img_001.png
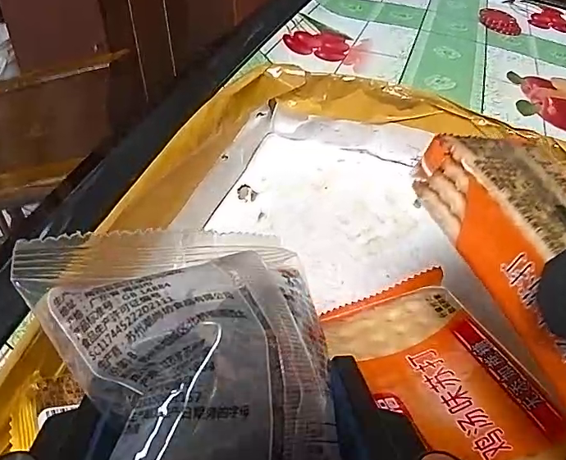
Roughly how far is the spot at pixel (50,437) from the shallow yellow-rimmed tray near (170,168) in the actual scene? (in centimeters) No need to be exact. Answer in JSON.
{"value_cm": 13}

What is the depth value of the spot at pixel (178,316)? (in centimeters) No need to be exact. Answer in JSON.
{"value_cm": 9}

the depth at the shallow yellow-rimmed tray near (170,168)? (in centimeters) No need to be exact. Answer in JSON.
{"value_cm": 19}

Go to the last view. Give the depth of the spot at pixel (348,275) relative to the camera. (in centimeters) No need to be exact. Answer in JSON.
{"value_cm": 21}

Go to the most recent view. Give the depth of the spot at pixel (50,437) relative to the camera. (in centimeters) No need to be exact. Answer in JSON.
{"value_cm": 8}

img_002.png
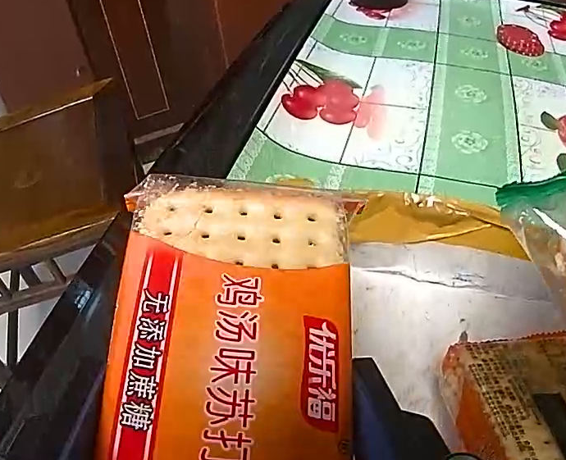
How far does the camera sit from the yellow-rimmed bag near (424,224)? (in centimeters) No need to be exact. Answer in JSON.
{"value_cm": 20}

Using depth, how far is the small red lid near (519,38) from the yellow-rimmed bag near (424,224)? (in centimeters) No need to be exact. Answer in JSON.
{"value_cm": 27}

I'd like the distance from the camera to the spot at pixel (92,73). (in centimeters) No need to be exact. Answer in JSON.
{"value_cm": 126}

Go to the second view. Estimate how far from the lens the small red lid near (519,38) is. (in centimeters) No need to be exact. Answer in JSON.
{"value_cm": 37}

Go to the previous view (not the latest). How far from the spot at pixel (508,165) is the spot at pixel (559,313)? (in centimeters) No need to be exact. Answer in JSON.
{"value_cm": 5}

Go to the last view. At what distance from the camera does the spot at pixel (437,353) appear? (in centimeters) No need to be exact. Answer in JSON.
{"value_cm": 19}

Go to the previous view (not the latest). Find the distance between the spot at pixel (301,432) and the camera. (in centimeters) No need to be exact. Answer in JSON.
{"value_cm": 9}

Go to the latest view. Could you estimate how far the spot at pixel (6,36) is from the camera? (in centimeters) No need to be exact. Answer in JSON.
{"value_cm": 120}

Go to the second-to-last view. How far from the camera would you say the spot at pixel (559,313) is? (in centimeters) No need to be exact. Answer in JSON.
{"value_cm": 9}

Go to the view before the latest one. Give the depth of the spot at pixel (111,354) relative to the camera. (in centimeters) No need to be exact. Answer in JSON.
{"value_cm": 9}

